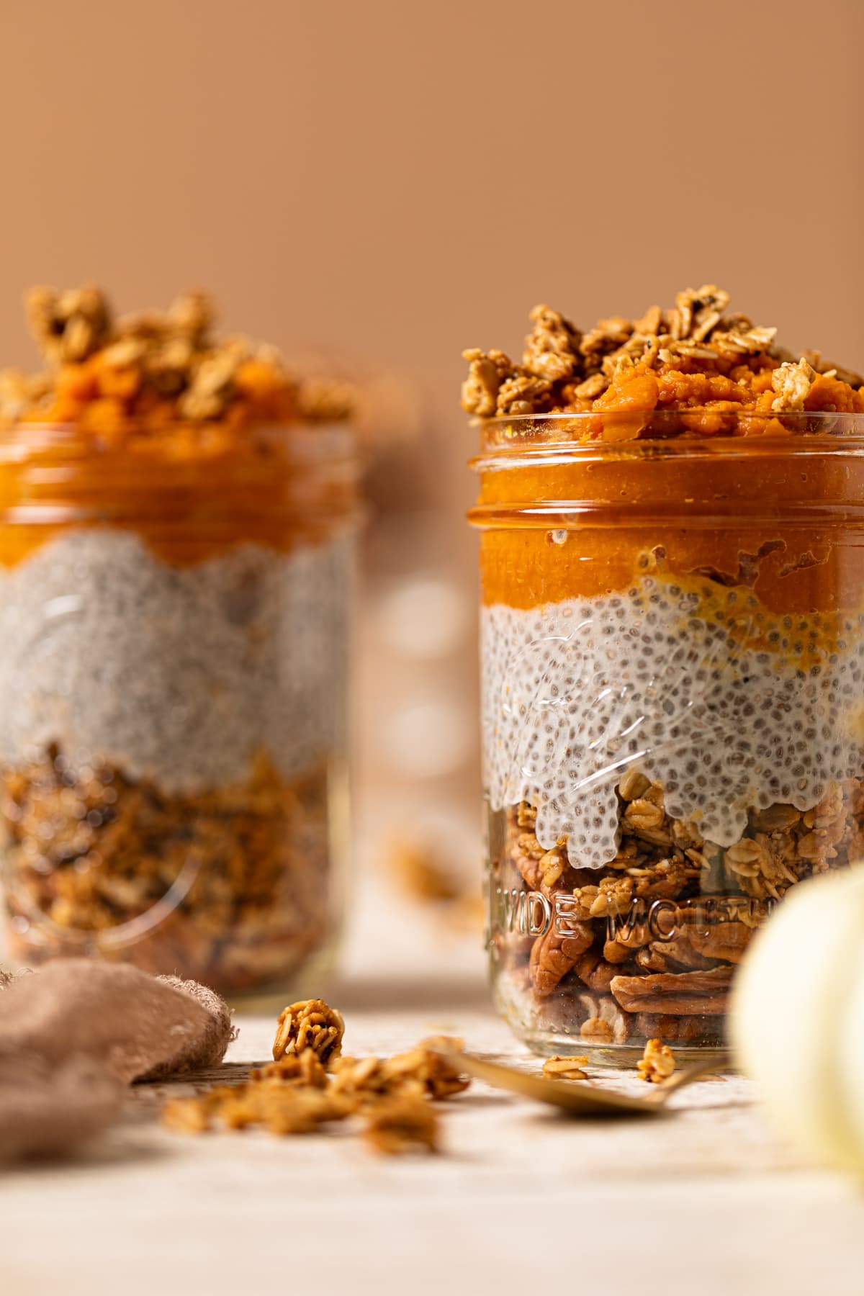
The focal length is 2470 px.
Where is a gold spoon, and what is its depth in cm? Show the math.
Position in the image: (579, 1088)
Opposite edges: (447, 1056), (727, 1064)
Size in pixels = √((727 − 447)² + (1064 − 1056)²) = 280 px
Real size ≈ 5.1 cm
Depth = focal length × real size / size in pixels = 2470 × 5.1 / 280 = 45.0 cm
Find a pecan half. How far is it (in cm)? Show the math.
Position in the image: (674, 991)
Opposite edges: (613, 993), (728, 988)
Size in pixels = √((728 − 613)² + (993 − 988)²) = 115 px
Real size ≈ 2.3 cm
Depth = focal length × real size / size in pixels = 2470 × 2.3 / 115 = 49.4 cm
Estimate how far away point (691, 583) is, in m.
0.484
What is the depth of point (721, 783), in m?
0.486
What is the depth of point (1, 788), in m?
0.619
